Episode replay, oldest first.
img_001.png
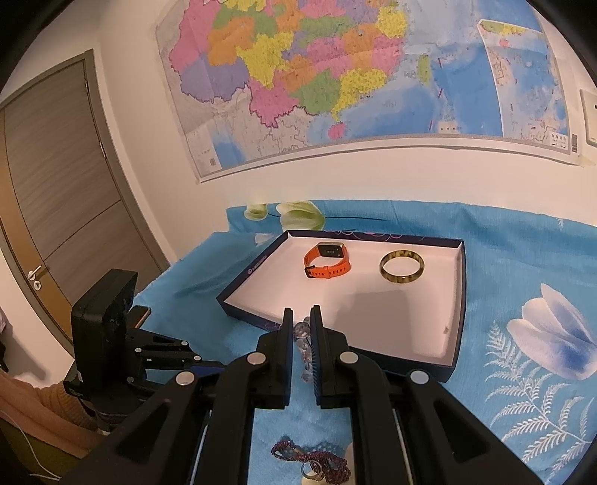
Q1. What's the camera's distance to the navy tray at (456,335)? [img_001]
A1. 16.9 cm

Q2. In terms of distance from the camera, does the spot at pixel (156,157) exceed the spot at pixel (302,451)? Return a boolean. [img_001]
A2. True

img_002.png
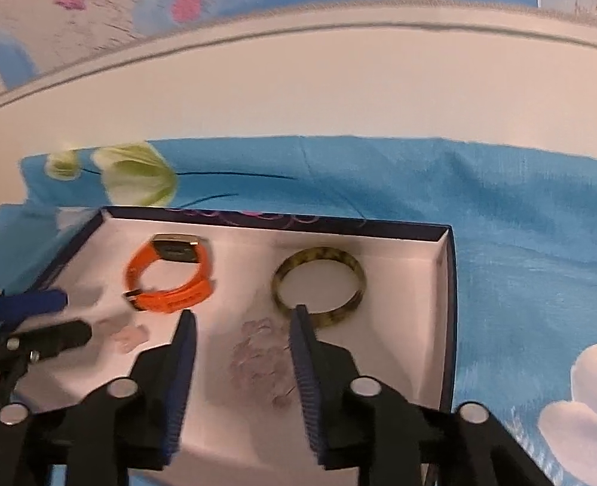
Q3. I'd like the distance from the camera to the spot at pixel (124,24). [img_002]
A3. 27.5 cm

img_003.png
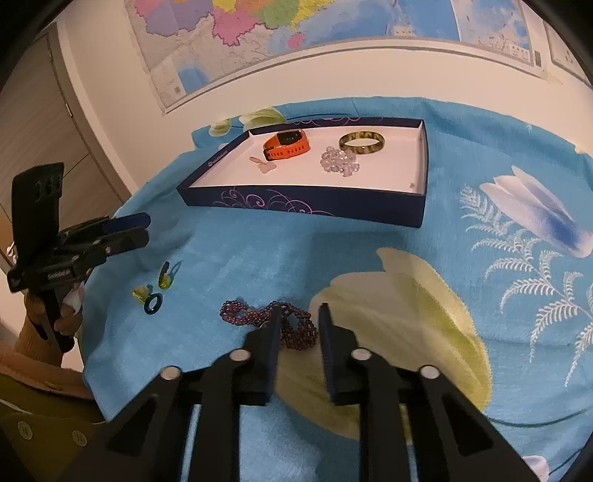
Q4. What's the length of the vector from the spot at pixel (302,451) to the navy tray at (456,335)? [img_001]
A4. 17.2 cm

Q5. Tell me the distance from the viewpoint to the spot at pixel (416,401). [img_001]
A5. 5.1 cm

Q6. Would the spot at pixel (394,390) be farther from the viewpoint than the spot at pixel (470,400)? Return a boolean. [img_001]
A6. False

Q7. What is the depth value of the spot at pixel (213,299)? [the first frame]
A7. 35.6 cm

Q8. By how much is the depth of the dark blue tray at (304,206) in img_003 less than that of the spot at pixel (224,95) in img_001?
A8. 21.5 cm

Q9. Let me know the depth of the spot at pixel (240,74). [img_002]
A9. 28.9 cm

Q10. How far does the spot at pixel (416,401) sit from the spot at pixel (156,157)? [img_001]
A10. 106.8 cm

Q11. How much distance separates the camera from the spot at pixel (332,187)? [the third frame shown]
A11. 16.6 cm

